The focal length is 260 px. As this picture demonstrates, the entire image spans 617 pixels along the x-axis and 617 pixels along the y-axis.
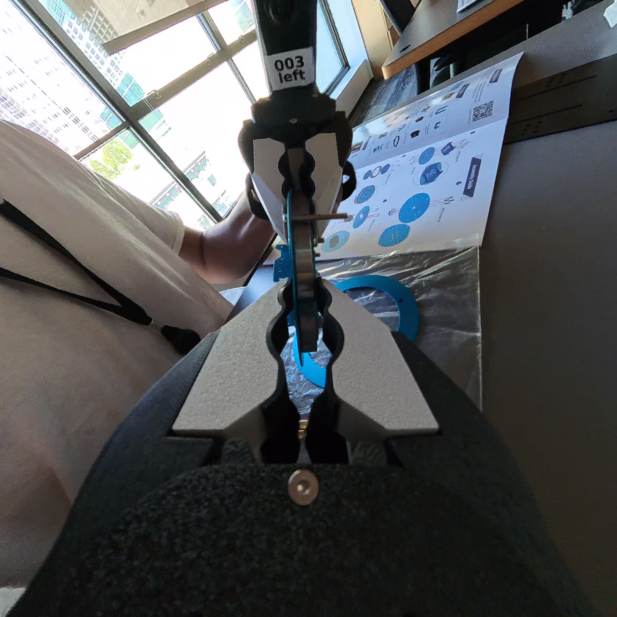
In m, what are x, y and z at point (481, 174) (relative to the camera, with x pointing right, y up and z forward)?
(0.179, 0.139, 0.269)

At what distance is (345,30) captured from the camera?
3.499m

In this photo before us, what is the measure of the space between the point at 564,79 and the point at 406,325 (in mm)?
354

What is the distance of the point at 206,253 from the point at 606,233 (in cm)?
45.7

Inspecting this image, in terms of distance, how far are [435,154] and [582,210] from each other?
0.637 feet

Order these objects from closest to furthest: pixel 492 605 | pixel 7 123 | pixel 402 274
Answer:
pixel 492 605 < pixel 402 274 < pixel 7 123

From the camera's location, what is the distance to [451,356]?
175 mm

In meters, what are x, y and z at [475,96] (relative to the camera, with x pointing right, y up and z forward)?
(0.218, 0.277, 0.338)

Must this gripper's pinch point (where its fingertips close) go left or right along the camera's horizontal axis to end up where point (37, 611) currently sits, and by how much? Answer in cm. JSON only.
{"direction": "left", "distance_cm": 4.0}

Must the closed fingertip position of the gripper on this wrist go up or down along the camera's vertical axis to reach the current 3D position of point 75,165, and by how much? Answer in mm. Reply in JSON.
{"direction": "up", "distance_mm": 156}

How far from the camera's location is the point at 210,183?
6.939 feet

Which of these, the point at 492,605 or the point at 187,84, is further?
the point at 187,84

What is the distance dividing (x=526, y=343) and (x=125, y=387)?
1.145 feet

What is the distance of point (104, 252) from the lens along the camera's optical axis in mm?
290

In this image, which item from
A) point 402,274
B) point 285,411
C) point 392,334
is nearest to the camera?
point 392,334

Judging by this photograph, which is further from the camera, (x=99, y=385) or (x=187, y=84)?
(x=187, y=84)

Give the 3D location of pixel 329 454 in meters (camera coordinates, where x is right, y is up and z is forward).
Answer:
(0.014, -0.096, 0.170)

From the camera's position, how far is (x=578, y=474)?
0.378ft

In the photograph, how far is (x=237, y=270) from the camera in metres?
0.436

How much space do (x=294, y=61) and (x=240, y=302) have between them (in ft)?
0.858

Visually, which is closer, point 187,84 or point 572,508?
point 572,508

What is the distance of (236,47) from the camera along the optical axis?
226.9cm

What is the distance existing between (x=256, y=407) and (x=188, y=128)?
99.20 inches

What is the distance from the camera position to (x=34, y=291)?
240mm

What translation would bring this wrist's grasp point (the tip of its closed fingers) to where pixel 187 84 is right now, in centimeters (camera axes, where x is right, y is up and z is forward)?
(-89.9, 164.3, 176.8)

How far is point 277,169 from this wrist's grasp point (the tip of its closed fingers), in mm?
99

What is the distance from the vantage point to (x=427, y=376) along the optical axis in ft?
0.254
